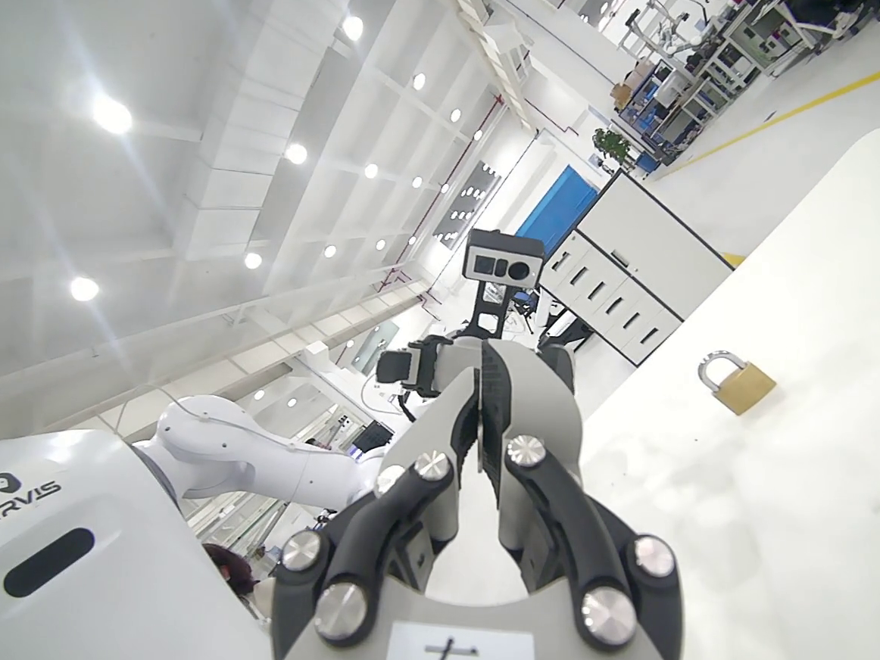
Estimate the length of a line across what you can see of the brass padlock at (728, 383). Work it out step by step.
Real span ≈ 4.1 cm
Endpoints: (716, 398), (747, 362)
Span in pixels = √((747 − 716)² + (398 − 362)²) = 48 px
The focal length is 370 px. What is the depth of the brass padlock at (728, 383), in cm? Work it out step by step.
Depth = focal length × real span ÷ span in pixels = 370 × 4.1 ÷ 48 = 31.6 cm
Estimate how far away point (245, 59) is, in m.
3.057
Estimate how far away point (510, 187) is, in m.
6.472
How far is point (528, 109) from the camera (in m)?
6.115
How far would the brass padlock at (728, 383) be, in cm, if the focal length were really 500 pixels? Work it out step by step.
Depth = focal length × real span ÷ span in pixels = 500 × 4.1 ÷ 48 = 42.7 cm
